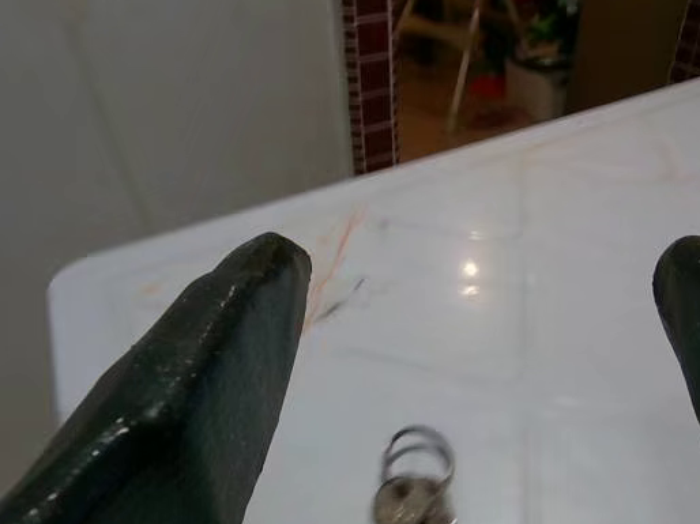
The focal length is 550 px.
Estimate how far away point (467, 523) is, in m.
0.20
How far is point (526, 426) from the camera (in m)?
0.23
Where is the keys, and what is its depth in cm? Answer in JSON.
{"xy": [407, 508], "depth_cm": 20.0}
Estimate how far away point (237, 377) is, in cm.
7.0
